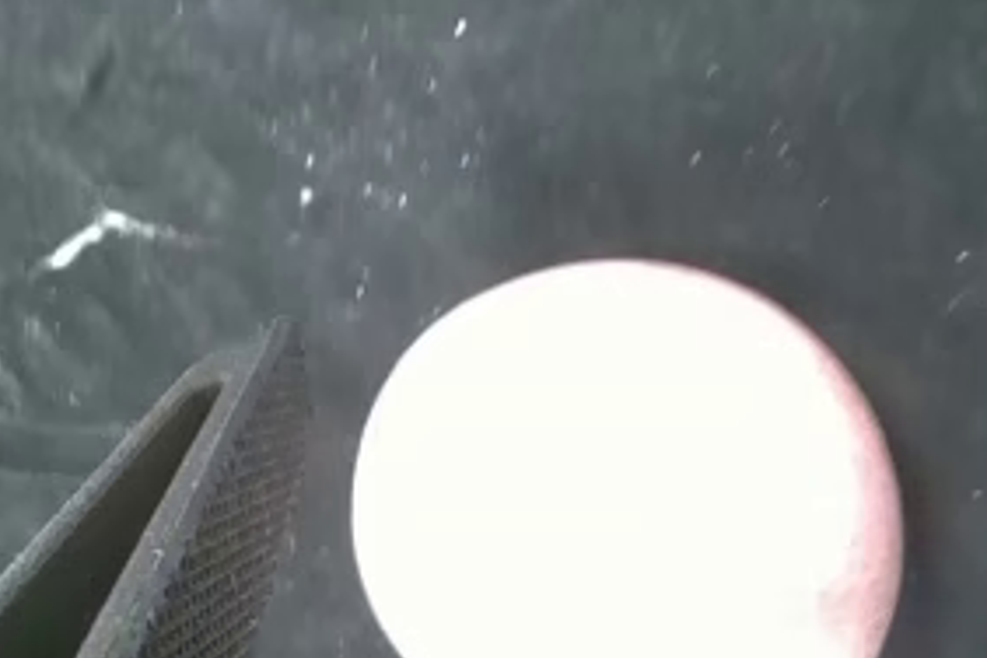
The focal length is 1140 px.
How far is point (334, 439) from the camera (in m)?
0.168
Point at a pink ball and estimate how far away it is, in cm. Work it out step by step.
Position in the image: (624, 533)
Endpoints: (351, 533), (901, 533)
Span in the image = 901 − 351 = 550 px
Actual span ≈ 6.3 cm
Depth = focal length × actual span / span in the image = 1140 × 6.3 / 550 = 13.1 cm
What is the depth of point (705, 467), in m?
0.120
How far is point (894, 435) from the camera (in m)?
0.159
